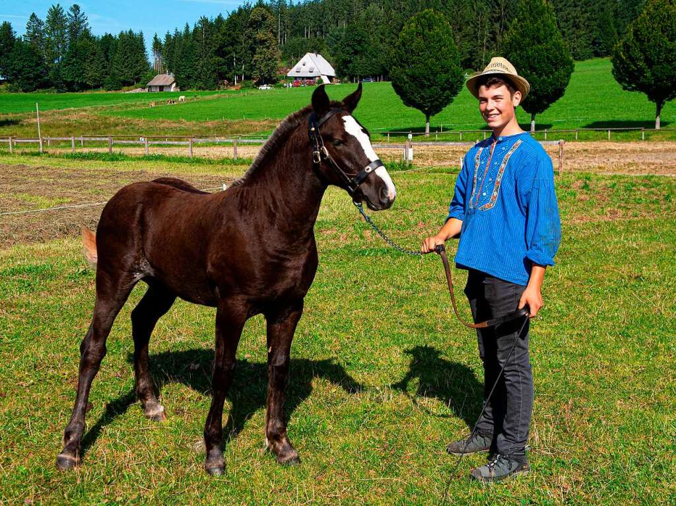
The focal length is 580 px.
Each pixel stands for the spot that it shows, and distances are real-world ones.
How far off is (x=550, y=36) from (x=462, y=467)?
48880mm

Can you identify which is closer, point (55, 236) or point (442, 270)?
point (442, 270)

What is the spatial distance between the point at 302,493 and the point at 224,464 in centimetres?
67

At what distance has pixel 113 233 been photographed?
488 centimetres

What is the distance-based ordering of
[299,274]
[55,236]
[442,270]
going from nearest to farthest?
1. [299,274]
2. [442,270]
3. [55,236]

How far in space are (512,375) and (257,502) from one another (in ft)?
6.43

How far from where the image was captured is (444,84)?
48.2 m

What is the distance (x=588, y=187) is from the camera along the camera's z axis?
1775cm

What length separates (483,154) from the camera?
418 centimetres

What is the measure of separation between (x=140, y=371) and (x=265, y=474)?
5.53ft

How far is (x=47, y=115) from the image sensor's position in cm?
6894

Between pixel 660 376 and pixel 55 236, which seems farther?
pixel 55 236

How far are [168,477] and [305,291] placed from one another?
1.65 meters

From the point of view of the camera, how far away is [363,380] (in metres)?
5.83

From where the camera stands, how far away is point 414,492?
3.98 meters

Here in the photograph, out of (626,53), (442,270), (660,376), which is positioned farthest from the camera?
(626,53)

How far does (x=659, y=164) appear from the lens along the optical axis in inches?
986

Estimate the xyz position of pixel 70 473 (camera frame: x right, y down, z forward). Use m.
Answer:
(-1.94, 1.60, 4.21)

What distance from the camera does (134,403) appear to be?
5375mm

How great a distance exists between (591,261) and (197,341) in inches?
289

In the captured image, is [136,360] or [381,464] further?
[136,360]

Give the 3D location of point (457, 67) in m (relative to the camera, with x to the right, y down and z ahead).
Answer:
(9.93, -15.49, 48.28)

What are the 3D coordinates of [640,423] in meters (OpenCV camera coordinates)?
(2.50, 1.41, 4.80)
